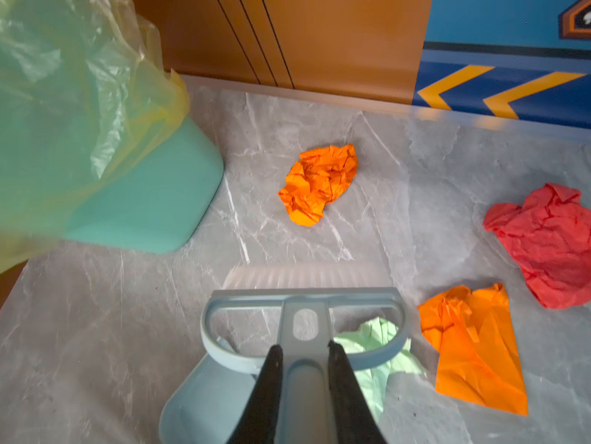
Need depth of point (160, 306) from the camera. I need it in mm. Maybe 380 mm.
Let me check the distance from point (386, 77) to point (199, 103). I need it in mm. My estimate is 336 mm.
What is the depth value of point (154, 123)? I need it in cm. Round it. Maybe 25 cm.
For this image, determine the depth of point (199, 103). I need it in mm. It's about 472 mm away.
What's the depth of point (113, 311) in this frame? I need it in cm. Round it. Approximately 40 cm.
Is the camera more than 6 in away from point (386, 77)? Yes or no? yes
